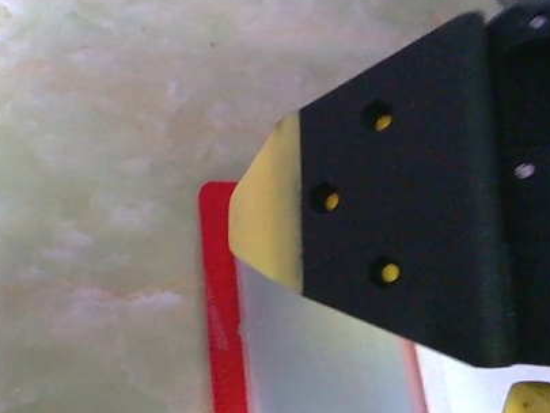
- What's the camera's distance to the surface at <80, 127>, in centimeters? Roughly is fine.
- Its depth is about 19 cm.
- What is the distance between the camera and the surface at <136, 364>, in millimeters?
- Depth: 163 mm.
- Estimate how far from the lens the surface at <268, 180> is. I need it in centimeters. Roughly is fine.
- 11 cm, roughly.
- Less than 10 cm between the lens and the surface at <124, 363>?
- no
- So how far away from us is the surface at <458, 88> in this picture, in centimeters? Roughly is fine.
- The depth is 9 cm.
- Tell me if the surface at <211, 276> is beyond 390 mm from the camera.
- no
